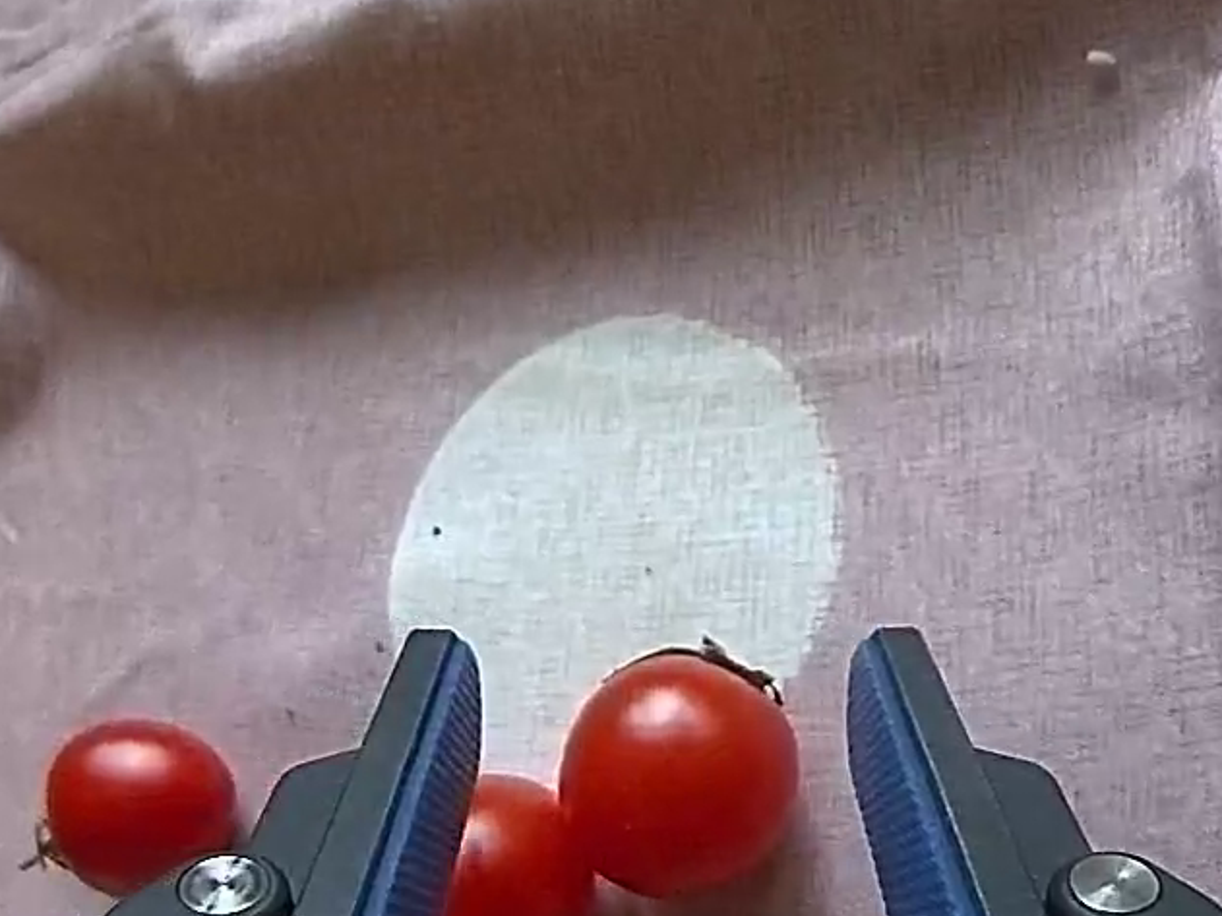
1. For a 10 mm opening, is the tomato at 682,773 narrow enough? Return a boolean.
false
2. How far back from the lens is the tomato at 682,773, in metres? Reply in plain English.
Along the camera's viewing axis, the tomato at 682,773 is 0.127 m out.
